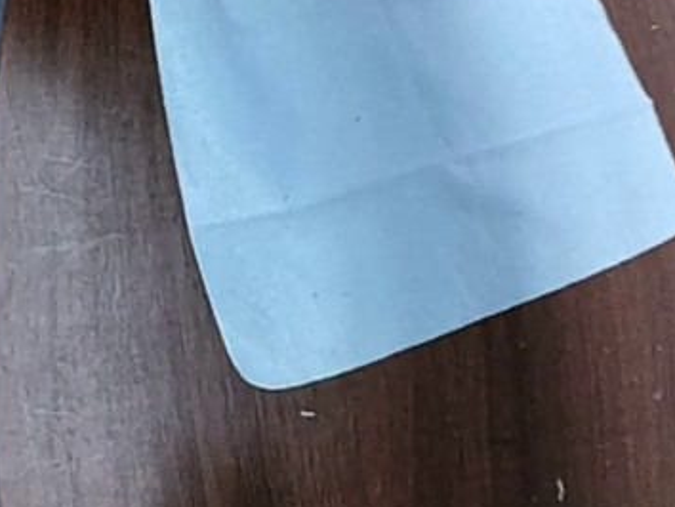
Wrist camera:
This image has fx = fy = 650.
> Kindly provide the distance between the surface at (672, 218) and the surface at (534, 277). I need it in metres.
0.050 m.
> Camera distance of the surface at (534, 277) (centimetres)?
15.8 cm.
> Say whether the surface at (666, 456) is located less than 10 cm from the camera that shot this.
No.
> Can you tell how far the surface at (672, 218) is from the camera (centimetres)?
16.8 cm.
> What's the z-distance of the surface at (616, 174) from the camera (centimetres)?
16.7 cm.
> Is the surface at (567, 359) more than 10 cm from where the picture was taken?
Yes.
